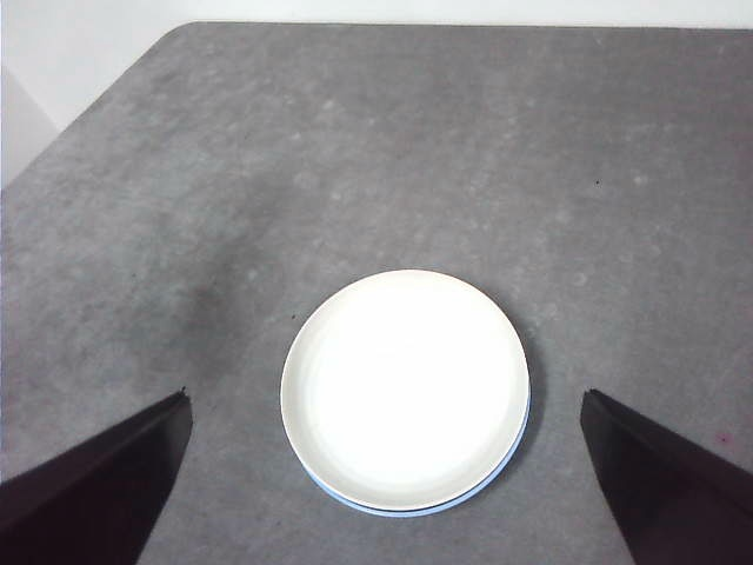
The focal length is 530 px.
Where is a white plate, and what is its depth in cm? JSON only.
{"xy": [404, 393], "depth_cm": 45.1}
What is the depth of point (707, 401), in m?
0.401
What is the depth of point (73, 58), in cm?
113.8
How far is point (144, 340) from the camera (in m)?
0.546
